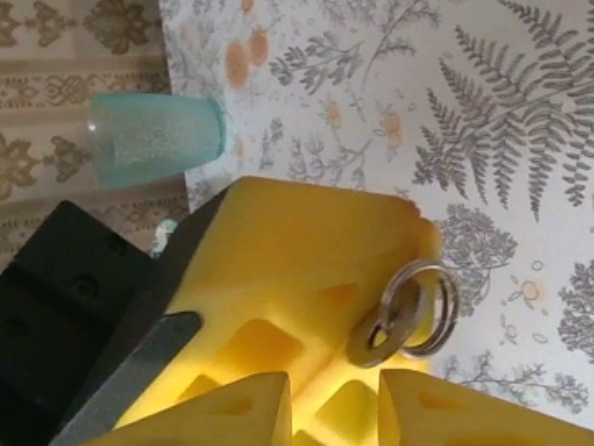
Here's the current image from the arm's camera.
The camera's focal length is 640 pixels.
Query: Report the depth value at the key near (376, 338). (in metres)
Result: About 0.103m
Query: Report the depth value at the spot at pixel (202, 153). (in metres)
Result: About 0.539m
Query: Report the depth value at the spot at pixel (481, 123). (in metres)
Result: About 0.305m
